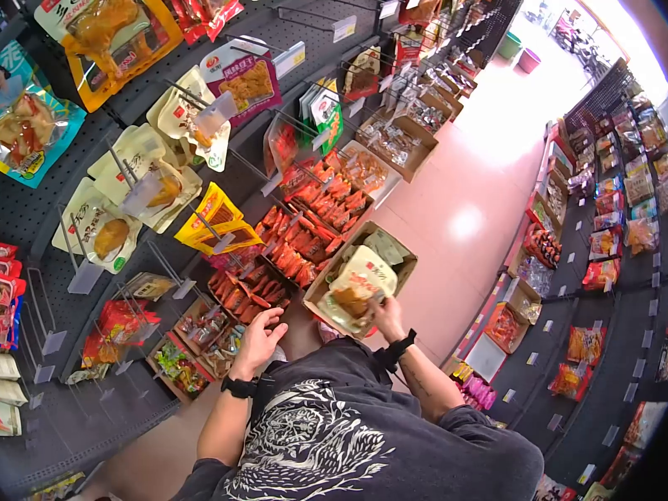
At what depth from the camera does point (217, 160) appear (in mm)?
464

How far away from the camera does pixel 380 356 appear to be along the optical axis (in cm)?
55.3

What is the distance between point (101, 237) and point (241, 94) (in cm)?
43.1

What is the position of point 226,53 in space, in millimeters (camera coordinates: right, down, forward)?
(-197, -383, 354)

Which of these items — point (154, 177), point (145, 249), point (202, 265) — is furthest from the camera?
point (202, 265)

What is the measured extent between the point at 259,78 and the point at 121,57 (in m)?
0.324

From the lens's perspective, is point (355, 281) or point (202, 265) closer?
point (355, 281)

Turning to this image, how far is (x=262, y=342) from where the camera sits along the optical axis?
0.435 meters

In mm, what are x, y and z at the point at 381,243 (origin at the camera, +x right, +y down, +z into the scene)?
(167, -24, 905)

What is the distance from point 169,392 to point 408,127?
2.029 m

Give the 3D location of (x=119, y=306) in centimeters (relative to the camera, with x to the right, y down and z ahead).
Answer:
(-62.6, 17.3, 54.6)

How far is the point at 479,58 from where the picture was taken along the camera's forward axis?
1.596m

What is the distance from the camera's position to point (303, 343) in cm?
132.7

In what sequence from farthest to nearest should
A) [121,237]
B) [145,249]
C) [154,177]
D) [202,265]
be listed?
1. [202,265]
2. [145,249]
3. [121,237]
4. [154,177]

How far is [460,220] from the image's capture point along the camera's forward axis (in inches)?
68.68

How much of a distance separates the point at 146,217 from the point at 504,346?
6.118 feet

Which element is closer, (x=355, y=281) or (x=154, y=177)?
(x=154, y=177)

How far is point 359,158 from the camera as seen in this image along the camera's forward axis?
1.398m

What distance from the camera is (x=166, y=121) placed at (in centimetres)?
32.0

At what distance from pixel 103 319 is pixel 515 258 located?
2028 millimetres

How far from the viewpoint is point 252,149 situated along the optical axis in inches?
29.50

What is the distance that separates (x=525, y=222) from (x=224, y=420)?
1930 mm
